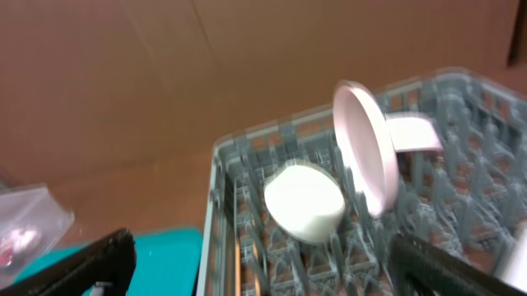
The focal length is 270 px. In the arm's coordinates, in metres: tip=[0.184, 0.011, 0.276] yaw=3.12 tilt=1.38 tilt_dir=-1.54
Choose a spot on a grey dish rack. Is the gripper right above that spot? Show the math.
Grey dish rack: at (482, 193)
Going straight down, the gripper lands: below the picture
Error right in the picture: about 0.236 m
Error up in the picture: about 0.201 m
Picture right, in the arm's axes = (cos(yaw), sin(yaw)) = (cos(3.12), sin(3.12)) = (-1.000, 0.022)
Picture up, in the arm's axes = (-sin(yaw), cos(yaw)) = (-0.022, -1.000)
Move = error right * picture right + error up * picture up = 0.236 * (-1.000, 0.022) + 0.201 * (-0.022, -1.000) = (-0.240, -0.196) m
Target = tip + move = (0.184, 0.011) + (-0.240, -0.196) = (-0.056, -0.185) m
Length of the move = sqrt((-0.240)^2 + (-0.196)^2) = 0.310 m
Lined up (within 0.02 m)? 0.310 >= 0.02, so no
